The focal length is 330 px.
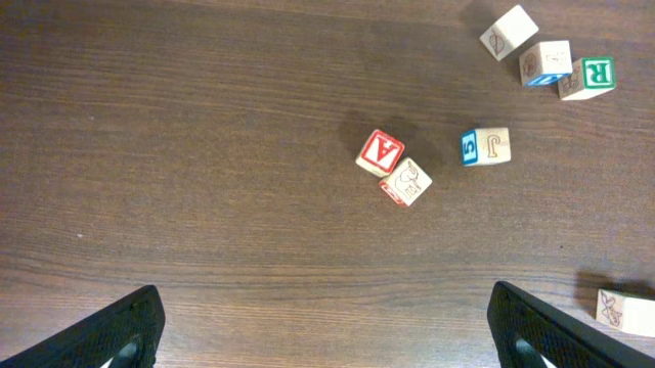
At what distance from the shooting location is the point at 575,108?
1.093 ft

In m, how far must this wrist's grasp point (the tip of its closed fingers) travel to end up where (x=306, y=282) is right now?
0.22

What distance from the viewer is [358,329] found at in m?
0.30

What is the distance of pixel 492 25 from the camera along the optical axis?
13.16 inches

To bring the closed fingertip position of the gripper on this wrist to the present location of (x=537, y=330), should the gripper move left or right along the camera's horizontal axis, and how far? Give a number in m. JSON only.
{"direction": "right", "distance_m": 0.048}

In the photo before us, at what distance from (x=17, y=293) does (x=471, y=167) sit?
0.43 meters

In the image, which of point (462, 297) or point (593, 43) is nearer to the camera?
point (462, 297)

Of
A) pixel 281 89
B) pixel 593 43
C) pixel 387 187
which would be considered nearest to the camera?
pixel 387 187

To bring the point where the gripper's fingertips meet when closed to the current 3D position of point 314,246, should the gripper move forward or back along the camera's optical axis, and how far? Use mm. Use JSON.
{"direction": "forward", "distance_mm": 212}

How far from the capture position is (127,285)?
0.29m

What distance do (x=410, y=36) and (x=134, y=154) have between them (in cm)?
28.8

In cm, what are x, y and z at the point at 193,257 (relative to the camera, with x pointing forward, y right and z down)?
(30.0, -12.2, 6.5)

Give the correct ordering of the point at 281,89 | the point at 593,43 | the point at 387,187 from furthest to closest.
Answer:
the point at 593,43 → the point at 281,89 → the point at 387,187

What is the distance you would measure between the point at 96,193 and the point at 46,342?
28.4 cm

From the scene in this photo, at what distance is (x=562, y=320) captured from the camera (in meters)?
0.07

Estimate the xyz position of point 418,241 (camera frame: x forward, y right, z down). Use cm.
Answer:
(31.3, 8.4, 5.3)

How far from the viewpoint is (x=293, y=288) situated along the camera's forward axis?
0.994ft

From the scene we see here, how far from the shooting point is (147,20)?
316 mm

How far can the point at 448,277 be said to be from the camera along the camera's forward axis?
1.023 ft

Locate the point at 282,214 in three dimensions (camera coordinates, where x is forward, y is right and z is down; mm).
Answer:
(308, -42, 27)

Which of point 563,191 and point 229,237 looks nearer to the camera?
point 229,237

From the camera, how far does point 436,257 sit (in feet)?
1.03

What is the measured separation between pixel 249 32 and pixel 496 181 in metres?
0.28

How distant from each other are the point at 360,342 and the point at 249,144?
0.21 meters

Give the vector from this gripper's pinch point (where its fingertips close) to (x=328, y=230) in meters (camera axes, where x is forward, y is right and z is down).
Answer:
(0.214, 0.000, 0.008)

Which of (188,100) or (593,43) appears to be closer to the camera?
(188,100)

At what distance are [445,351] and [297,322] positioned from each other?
14.0 cm
